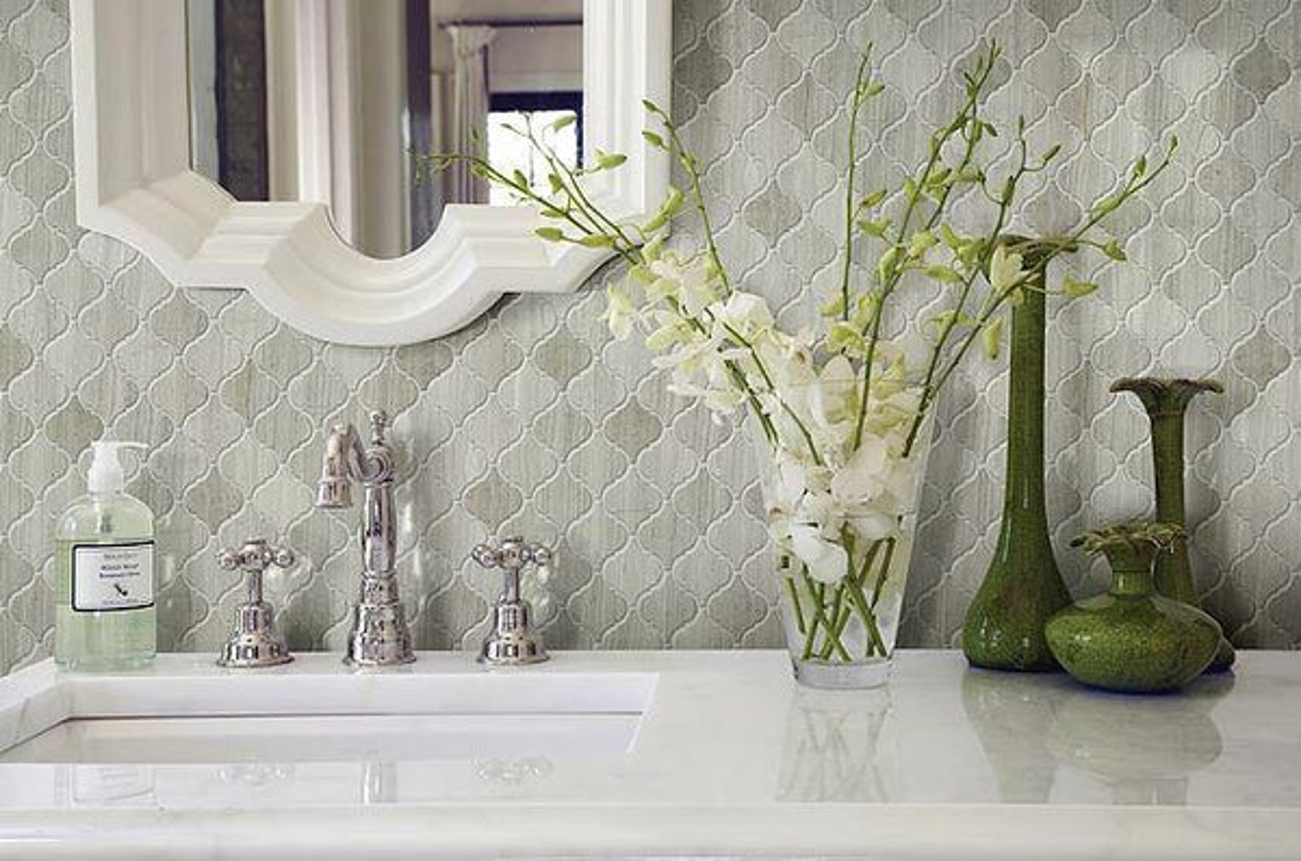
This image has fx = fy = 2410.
Query: Is the green liquid soap more than 0.4 feet in width?
Result: no
Query: Tell me the distance between the camera and the chrome faucet @ [378, 541].
Result: ~6.9 feet
Query: Looking at this picture, how long is the tall green vase @ [1024, 517]?
Result: ~1.1 feet
Query: Give the true size of the chrome faucet @ [378, 541] along its longest axis.
Result: ~0.7 feet
Query: Is the clear tapered vase @ [851, 597] the larger one, or is the green liquid soap?
Result: the clear tapered vase
Query: Determine the distance from the clear tapered vase @ [851, 597] to the chrome faucet @ [378, 541].
Result: ~1.4 feet
